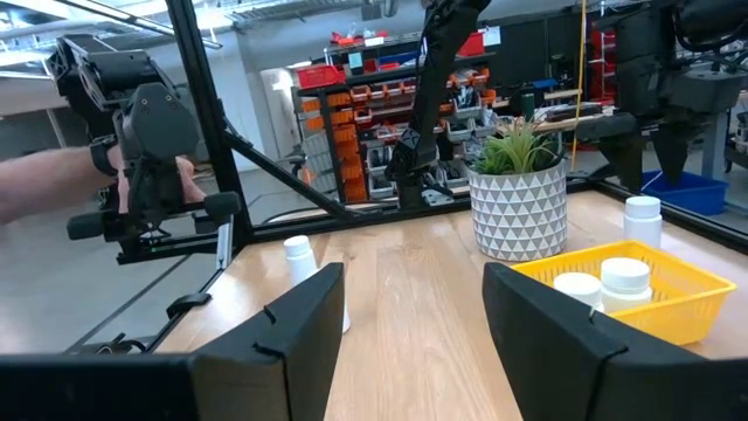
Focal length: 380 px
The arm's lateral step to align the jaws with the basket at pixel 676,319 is 9.4 inches right.
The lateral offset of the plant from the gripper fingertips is 6.9 inches right.
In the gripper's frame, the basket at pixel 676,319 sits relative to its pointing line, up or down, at 5.5 inches down.
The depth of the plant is 19.8 inches.
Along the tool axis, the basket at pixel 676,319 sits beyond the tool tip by 6.6 inches.
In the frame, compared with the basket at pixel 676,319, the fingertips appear higher.
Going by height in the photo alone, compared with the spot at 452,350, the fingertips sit higher.
